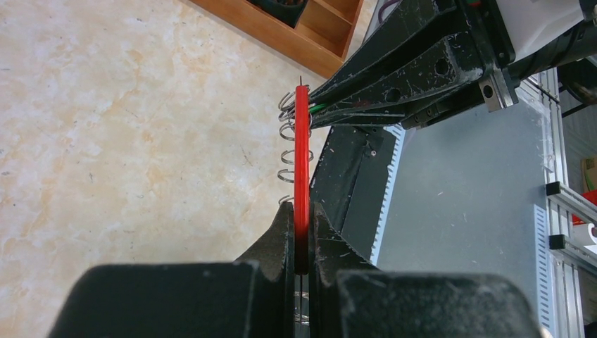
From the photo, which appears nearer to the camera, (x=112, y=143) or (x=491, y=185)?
(x=112, y=143)

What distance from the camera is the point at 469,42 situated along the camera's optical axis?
0.13m

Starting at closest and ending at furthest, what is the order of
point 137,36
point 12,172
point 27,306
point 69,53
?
point 27,306, point 12,172, point 69,53, point 137,36

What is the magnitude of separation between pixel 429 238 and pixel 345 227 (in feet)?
0.51

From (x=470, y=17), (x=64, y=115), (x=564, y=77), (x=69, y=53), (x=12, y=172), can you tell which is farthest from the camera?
(x=564, y=77)

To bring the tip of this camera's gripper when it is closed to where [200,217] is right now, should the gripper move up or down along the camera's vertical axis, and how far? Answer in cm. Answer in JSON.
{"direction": "down", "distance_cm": 3.7}

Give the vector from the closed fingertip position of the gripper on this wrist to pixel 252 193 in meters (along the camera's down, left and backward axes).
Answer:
(0.012, 0.065, -0.239)

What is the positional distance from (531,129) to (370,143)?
49.8 cm

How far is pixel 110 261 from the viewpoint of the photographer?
30.2 centimetres

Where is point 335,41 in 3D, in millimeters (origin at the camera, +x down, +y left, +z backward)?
(-220, -55, -523)

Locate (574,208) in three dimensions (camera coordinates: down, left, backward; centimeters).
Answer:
(8.8, -59.7, -66.4)

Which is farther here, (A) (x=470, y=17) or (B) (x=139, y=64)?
(B) (x=139, y=64)

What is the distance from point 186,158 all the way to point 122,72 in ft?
0.43

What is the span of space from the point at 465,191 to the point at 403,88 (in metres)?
0.47

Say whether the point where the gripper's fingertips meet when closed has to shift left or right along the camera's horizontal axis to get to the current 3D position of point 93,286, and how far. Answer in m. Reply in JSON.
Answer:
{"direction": "left", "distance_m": 0.023}

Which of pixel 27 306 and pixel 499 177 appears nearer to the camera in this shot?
pixel 27 306

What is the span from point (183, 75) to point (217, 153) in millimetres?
117

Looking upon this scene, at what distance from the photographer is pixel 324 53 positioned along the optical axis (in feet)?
1.51

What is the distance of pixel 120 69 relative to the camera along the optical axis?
0.37 metres

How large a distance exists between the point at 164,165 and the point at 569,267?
0.77m

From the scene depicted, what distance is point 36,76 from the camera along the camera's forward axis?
32.8 cm

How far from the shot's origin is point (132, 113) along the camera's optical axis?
35.8 centimetres

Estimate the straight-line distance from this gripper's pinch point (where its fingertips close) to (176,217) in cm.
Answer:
24.2

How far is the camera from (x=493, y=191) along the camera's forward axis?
23.02 inches

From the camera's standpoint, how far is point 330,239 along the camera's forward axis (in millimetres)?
96

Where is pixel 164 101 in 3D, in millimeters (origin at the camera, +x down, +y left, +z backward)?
(-85, 174, -379)

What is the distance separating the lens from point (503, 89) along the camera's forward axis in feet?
0.46
